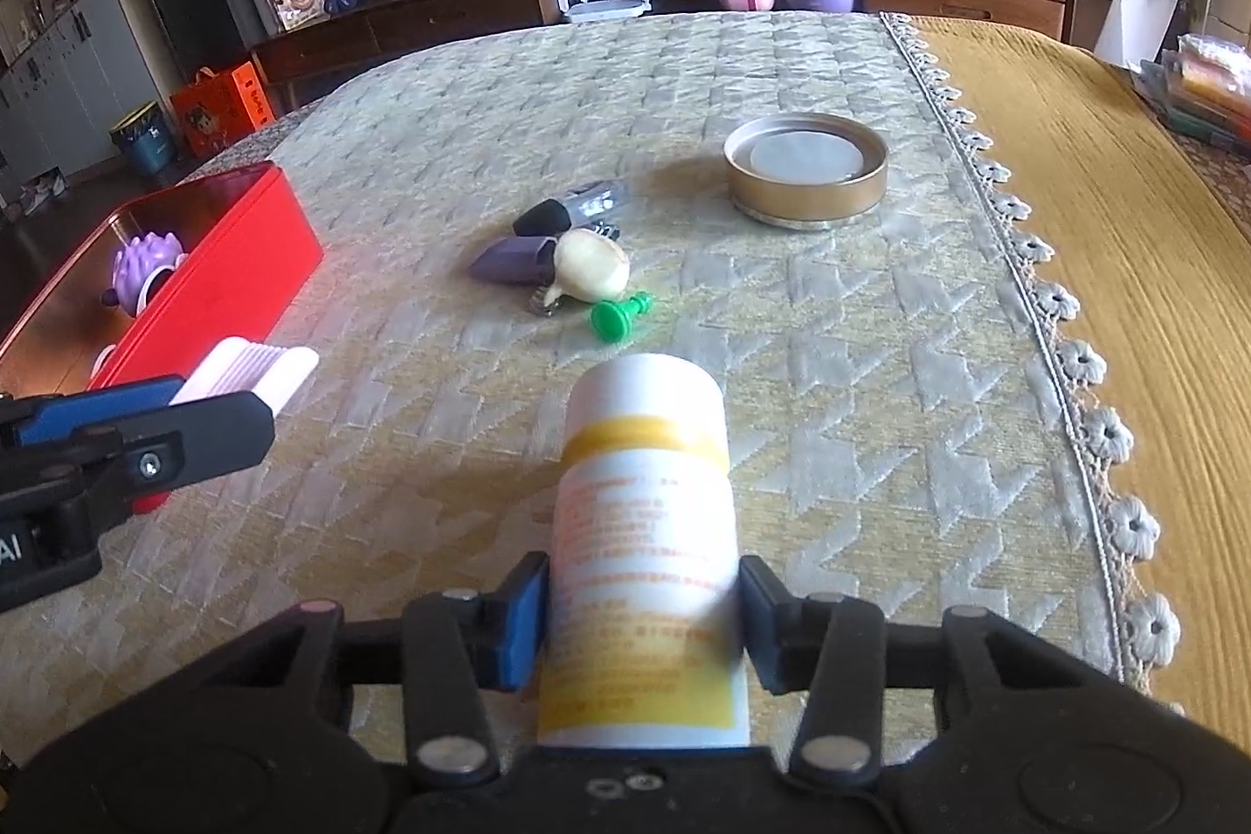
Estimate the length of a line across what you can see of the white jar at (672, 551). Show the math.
Physical size ≈ 3.7 cm
Edge pixels: (552, 551), (737, 551)
Size in the image = 737 - 552 = 185 px
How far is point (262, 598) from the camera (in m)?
0.189
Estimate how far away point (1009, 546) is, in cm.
16.6
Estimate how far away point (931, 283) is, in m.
0.241
